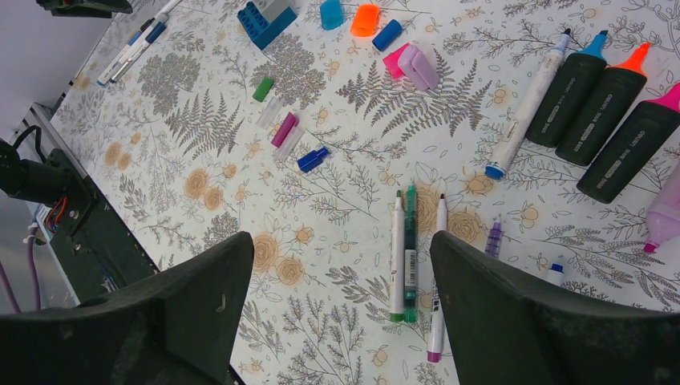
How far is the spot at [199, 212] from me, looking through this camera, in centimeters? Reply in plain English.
The camera is separated from the spot at [199, 212] by 42.7 cm.

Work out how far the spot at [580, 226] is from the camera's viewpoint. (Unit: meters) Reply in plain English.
The depth of the spot at [580, 226] is 0.250 m.

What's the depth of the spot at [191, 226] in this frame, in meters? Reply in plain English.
The distance from the camera to the spot at [191, 226] is 0.428 m.

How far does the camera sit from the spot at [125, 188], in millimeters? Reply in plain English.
The distance from the camera to the spot at [125, 188] is 510 mm.

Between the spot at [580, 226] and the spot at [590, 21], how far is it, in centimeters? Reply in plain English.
In the real scene, the spot at [590, 21] and the spot at [580, 226] are separated by 17.3 cm, point to point.

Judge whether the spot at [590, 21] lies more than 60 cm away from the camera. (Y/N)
N

